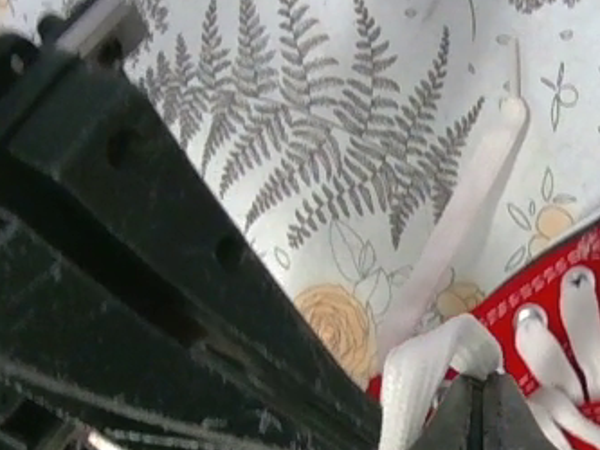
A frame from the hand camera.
Input: What distance is pixel 24,229 from the camera at? A rough figure will do.
Output: around 141 mm
Input: Pixel 554,449 and pixel 87,373: which of them is farther from the lens?
Output: pixel 87,373
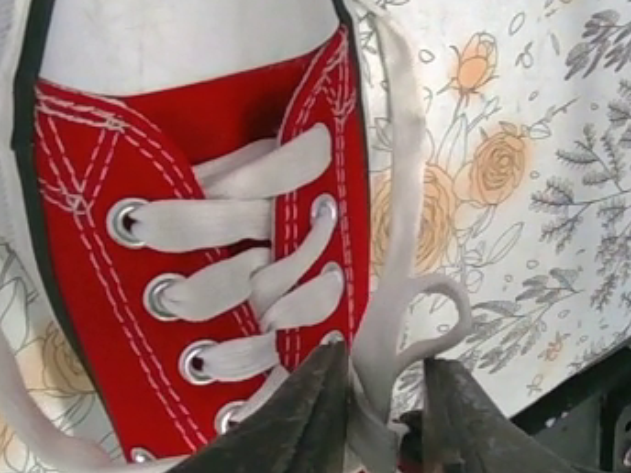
Input: What distance is pixel 441,228 from the camera at? A rough figure will do.
Output: around 268 mm
Input: Pixel 446,230 and pixel 164,2: which of them is farther from the lens?
Output: pixel 446,230
